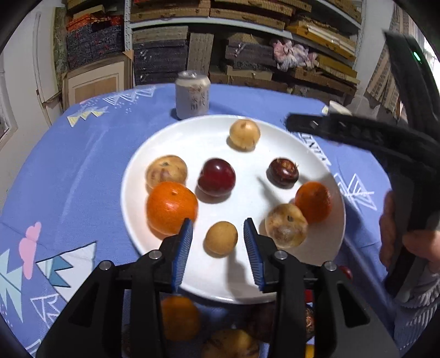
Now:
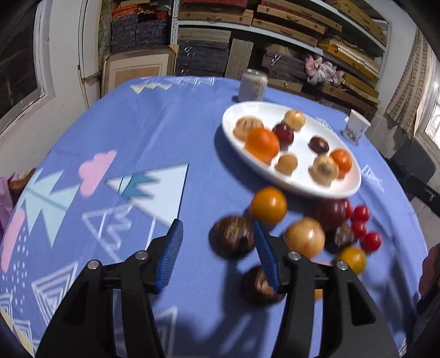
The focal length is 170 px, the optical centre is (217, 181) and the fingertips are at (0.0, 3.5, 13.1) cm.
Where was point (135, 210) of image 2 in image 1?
[60, 298]
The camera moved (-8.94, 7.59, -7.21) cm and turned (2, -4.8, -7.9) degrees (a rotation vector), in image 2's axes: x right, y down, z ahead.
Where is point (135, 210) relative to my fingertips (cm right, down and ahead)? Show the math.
In image 1: (60, 298)
Lens distortion: too large to triangulate
Estimated depth ≈ 16.5 cm
Right of the camera ≈ -8.7 cm
Down from the camera ≈ 3.1 cm
Offset = (right, down, depth) − fingertips = (-8.7, 3.1, 16.5) − (0.0, 3.5, 13.1) = (-8.7, -0.4, 3.4) cm
Between the fingers? no
